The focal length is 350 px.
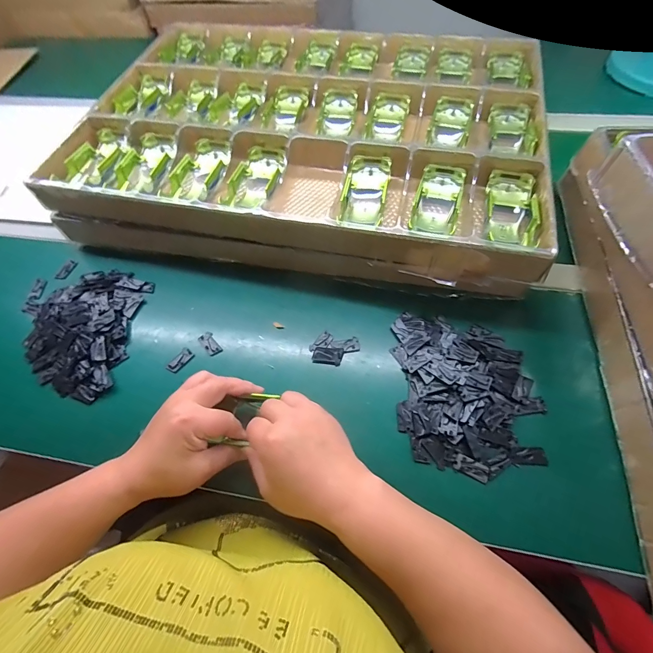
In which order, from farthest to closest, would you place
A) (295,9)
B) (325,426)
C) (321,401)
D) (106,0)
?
(106,0), (295,9), (321,401), (325,426)

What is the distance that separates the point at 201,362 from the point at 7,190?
542 mm

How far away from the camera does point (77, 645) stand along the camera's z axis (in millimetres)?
195

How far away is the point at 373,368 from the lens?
0.417 m

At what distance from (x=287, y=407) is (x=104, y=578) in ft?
0.567

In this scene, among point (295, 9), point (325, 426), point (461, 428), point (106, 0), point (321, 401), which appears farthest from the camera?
point (106, 0)

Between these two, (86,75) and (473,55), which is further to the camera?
(86,75)

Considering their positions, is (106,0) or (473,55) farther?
(106,0)

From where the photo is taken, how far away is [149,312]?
1.568ft

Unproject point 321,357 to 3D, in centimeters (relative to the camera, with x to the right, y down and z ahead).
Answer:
(-0.6, 3.7, 42.6)

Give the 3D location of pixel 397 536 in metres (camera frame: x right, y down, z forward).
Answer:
(0.058, 0.170, 0.284)

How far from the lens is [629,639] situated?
46.6 centimetres

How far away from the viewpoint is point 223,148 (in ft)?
1.648

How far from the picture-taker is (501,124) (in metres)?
0.504

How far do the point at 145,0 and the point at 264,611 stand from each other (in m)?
1.223

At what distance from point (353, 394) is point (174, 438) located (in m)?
0.192

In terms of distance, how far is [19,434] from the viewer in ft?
1.780

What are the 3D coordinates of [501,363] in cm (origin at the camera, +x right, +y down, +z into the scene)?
(20.2, 4.2, 40.4)

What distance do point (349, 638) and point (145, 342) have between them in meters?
0.385

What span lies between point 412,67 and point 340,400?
57.5 cm

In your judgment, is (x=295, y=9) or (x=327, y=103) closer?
(x=327, y=103)

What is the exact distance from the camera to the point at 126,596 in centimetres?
22.2

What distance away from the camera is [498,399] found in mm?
380
